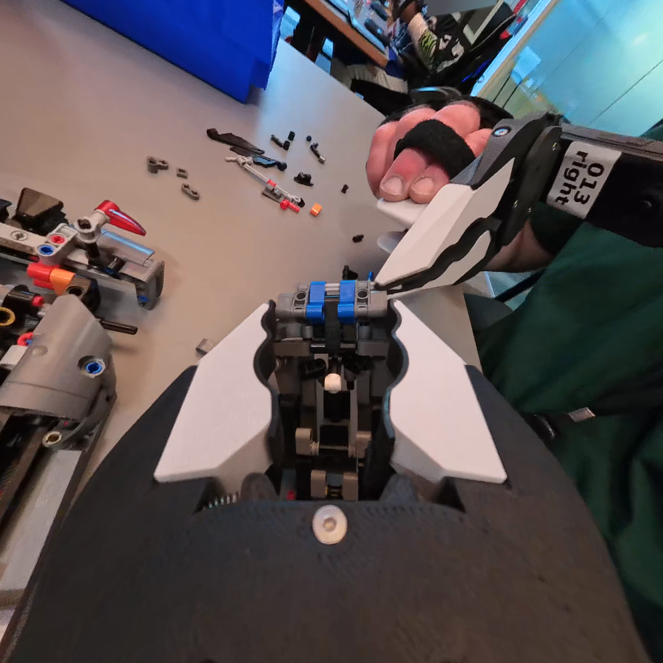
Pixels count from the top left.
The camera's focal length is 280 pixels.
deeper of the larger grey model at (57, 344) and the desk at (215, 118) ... desk
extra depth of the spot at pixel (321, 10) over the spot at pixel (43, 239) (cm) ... 99
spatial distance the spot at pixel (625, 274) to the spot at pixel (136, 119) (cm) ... 46
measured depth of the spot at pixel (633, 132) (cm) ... 279
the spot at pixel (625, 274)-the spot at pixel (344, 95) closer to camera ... spot at pixel (625, 274)
